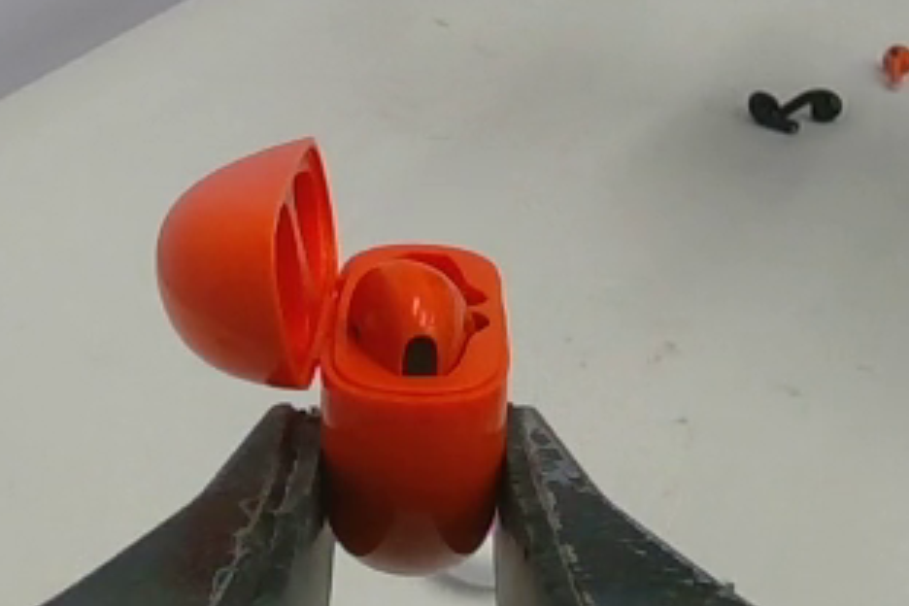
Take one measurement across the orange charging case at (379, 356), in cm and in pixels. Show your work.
Real size: about 4.8 cm
Endpoints: (231, 164), (493, 503)
Size in pixels = sqrt((493 - 231)^2 + (503 - 164)^2) = 428 px
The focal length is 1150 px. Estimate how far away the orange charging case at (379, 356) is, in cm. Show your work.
Depth = focal length * real size / size in pixels = 1150 * 4.8 / 428 = 12.9 cm
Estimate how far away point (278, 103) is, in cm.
65.6
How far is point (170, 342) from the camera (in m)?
0.48
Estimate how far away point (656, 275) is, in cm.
47.9
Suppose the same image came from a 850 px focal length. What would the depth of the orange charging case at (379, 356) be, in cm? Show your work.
Depth = focal length * real size / size in pixels = 850 * 4.8 / 428 = 9.5 cm
